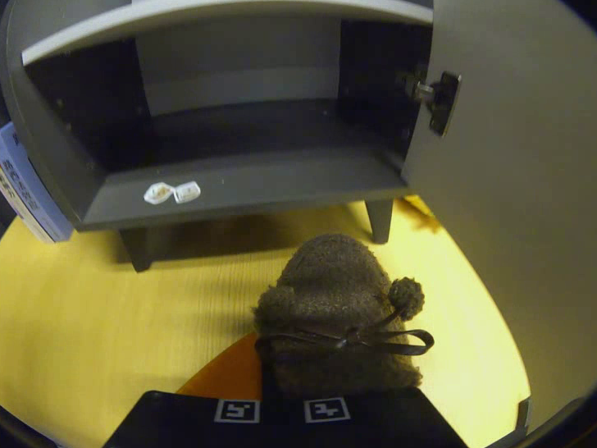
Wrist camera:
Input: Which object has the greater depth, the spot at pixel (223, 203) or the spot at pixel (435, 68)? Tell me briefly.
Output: The spot at pixel (223, 203) is deeper.
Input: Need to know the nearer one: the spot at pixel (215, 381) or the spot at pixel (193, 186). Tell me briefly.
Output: Going with the spot at pixel (215, 381).
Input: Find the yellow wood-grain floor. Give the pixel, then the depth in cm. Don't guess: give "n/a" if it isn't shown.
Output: (96, 323), 24.6 centimeters
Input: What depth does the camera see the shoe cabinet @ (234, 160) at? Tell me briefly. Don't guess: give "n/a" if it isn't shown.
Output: The shoe cabinet @ (234, 160) sits about 28.6 centimeters away.
